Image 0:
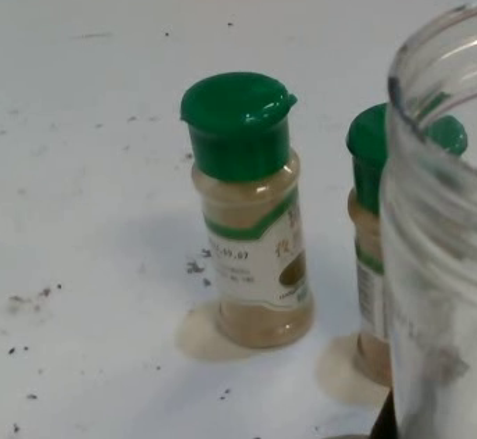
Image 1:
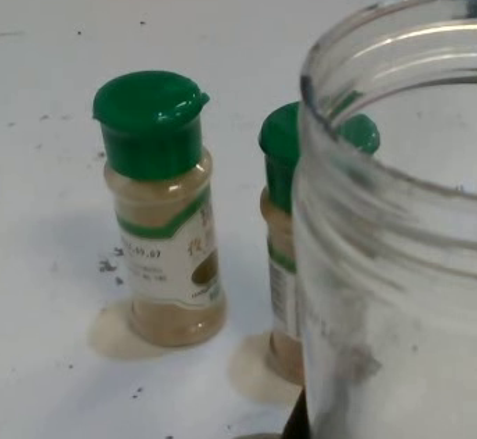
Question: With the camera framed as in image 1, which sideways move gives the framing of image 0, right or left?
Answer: left

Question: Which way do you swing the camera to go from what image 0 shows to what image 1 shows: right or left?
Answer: right

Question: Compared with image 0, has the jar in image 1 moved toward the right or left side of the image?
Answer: left

